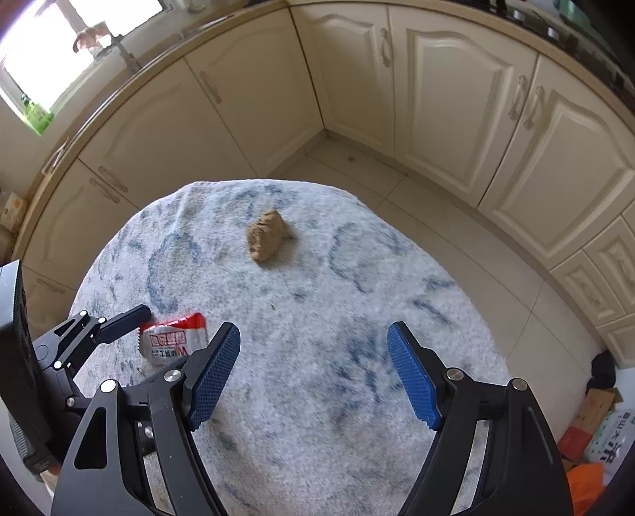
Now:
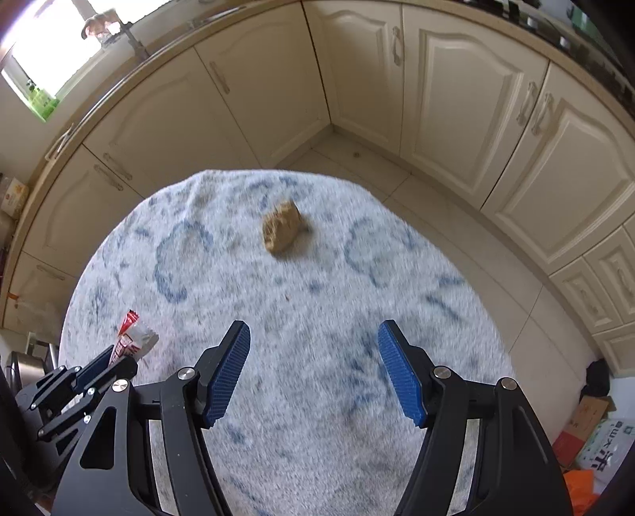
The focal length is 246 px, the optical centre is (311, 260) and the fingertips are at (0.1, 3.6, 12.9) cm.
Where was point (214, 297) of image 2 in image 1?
[203, 308]
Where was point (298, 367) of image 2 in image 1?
[285, 375]
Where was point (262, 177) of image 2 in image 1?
[247, 186]
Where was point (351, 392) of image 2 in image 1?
[338, 400]
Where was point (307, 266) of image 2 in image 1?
[292, 274]
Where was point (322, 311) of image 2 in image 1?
[307, 319]
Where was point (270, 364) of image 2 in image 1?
[258, 372]
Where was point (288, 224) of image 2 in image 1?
[272, 233]
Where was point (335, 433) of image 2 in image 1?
[325, 441]
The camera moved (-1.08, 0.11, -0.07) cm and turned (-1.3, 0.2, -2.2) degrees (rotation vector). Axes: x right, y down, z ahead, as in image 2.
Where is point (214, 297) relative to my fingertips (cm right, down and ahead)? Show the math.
Match in image 1: (203, 308)
Lens distortion: too large to triangulate
Depth by eye ≈ 17.1 cm
Right of the camera ≈ -7.3 cm
Down from the camera ≈ 2.7 cm
Offset = (right, down, depth) - fingertips = (-7.3, 2.7, 17.1) - (0.1, 3.6, 12.9) = (-7.4, -0.9, 4.2) cm
If I closed now, would that point be between the fingertips? no
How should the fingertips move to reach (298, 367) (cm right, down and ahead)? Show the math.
Match in image 1: (285, 375)
Lens distortion: small
Without the rotation = (285, 375) rotated by (1.3, -0.2, 2.2) degrees = (280, 367)
Shift in x = 280 - 298 = -18 px
Pixels from centre = 280 - 311 = -31 px
Depth = (focal length * move right - pixels from centre * move ahead) / shift = (246 * (-1.08) - (-31) * (-0.07)) / (-18) = (-265.68 - 2.17) / (-18) = -267.85 / (-18) = 14.9 cm
Right of the camera ≈ -0.9 cm
Down from the camera ≈ 7.0 cm
Offset = (right, down, depth) - fingertips = (-0.9, 7.0, 14.9) - (0.1, 3.6, 12.9) = (-1.0, 3.4, 2.0) cm
If I closed now, would that point be between the fingertips? no
